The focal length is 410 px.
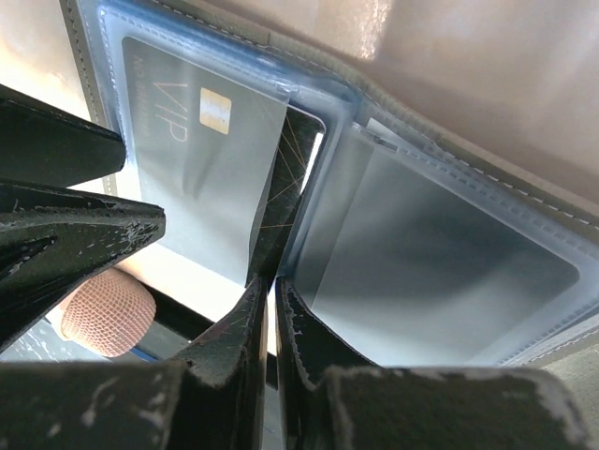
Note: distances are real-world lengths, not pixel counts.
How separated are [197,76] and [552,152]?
0.081 m

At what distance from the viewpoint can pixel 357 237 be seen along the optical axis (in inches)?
4.42

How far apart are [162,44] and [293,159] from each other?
0.139 ft

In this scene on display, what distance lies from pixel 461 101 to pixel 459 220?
0.090 ft

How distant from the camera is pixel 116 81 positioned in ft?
0.368

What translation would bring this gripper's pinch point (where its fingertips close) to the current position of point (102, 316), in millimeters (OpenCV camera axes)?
(-90, 25, 52)

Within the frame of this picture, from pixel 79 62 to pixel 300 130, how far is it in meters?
0.079

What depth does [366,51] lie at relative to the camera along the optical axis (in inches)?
3.39

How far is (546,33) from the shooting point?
72 millimetres

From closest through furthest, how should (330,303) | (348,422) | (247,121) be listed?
(348,422), (247,121), (330,303)

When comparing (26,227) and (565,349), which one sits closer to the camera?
(26,227)

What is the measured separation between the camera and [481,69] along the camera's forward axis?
80mm

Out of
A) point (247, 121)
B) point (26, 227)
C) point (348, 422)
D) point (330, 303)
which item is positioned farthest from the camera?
point (330, 303)

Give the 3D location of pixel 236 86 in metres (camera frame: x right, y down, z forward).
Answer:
(-0.015, -0.033, 0.096)

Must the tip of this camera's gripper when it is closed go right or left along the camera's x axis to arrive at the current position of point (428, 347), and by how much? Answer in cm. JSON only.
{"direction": "right", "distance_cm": 5.1}

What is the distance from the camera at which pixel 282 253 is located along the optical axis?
0.424 ft

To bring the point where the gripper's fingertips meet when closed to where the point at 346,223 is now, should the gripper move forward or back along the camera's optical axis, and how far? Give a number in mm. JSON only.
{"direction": "back", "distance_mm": 38}

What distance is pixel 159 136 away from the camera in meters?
0.119

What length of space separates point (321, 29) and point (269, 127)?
25mm

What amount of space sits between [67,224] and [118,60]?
48 millimetres

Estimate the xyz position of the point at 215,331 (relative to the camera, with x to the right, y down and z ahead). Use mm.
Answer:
(-19, 24, 91)

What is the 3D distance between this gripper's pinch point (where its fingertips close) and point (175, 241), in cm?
4.2

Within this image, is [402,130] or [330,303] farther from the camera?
[330,303]

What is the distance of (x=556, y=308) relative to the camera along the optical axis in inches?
3.96

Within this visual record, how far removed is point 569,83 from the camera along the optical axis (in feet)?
0.247

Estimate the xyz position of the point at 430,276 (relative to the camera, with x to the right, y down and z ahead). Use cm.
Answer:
(3.5, 1.4, 11.0)

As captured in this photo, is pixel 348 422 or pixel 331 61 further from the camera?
pixel 331 61
